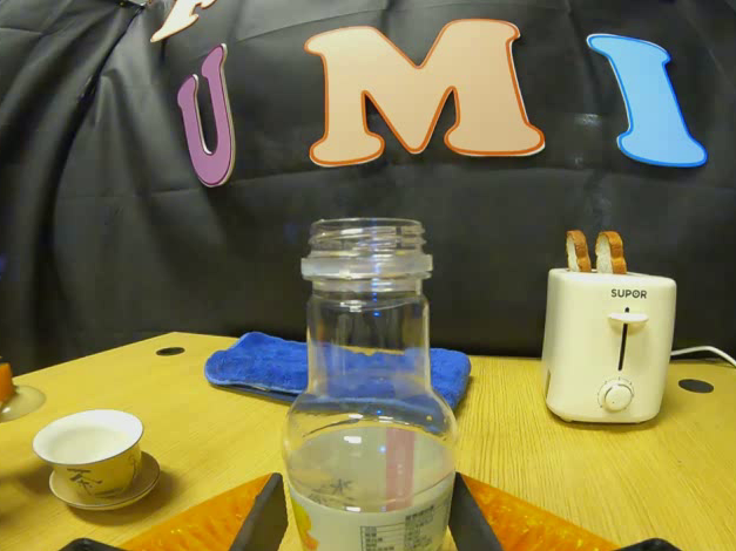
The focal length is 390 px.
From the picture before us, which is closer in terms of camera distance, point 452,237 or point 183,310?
point 452,237

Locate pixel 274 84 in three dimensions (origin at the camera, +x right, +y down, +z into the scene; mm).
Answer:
(-181, -424, 627)

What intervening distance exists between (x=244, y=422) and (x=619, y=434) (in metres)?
0.373

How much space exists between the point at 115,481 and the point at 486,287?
20.88 inches

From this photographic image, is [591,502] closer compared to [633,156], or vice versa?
[591,502]

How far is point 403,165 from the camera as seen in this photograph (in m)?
0.566

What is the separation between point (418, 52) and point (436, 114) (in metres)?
0.147

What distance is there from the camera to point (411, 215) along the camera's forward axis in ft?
1.882

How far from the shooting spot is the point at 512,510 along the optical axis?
100 millimetres

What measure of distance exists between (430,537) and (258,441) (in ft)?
0.813

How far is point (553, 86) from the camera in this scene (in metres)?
0.463

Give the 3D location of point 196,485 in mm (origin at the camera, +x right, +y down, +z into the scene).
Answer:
(-131, 172, 216)

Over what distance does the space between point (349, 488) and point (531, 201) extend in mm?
519

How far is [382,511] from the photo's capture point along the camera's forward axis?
88mm

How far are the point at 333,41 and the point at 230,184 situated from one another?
37.4cm

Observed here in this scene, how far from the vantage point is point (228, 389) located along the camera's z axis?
0.435 metres

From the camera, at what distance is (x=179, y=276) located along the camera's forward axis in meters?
0.759

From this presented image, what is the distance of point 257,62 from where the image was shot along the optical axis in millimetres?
635

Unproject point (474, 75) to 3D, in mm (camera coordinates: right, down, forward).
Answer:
(163, -368, 504)

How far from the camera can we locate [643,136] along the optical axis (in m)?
0.418

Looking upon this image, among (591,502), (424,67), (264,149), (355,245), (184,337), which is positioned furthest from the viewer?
(184,337)

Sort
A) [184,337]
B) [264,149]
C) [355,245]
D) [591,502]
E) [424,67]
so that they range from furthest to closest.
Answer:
1. [184,337]
2. [264,149]
3. [424,67]
4. [591,502]
5. [355,245]
